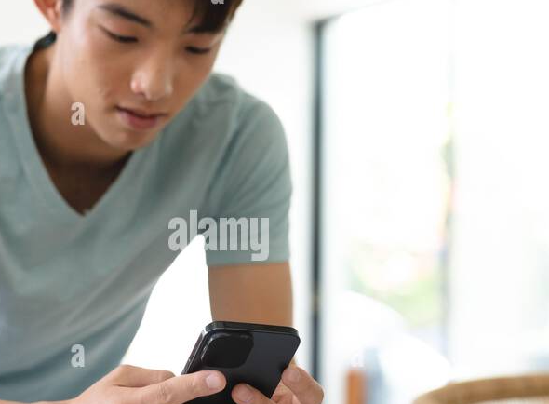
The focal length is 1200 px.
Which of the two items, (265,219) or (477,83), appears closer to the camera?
(265,219)

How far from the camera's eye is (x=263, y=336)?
904 millimetres

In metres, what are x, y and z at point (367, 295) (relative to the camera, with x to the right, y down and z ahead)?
(0.40, 0.41, 5.23)

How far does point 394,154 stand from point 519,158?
740 mm

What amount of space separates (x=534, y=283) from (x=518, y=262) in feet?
0.38

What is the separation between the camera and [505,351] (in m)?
4.54

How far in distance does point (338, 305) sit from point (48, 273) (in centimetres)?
409

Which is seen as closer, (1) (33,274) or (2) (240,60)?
(1) (33,274)

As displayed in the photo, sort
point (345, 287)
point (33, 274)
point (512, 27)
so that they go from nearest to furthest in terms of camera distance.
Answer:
point (33, 274), point (512, 27), point (345, 287)

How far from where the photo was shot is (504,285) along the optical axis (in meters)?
4.57

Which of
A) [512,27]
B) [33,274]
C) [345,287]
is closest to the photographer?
[33,274]

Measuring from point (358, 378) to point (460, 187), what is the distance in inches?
40.6

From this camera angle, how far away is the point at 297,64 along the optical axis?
18.1 feet

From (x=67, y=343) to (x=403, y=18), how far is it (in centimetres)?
386

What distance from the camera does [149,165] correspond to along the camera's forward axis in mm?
1425

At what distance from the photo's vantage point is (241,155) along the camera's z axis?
145 centimetres

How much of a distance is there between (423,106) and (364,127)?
41 centimetres

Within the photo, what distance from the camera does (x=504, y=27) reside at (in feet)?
15.0

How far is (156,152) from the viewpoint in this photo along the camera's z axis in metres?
1.44

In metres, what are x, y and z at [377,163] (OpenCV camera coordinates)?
(0.44, -0.16, 5.20)

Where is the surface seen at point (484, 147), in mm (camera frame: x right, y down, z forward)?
(799, -205, 4655)

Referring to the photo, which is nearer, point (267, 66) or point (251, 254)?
point (251, 254)

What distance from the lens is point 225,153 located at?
1.46 metres
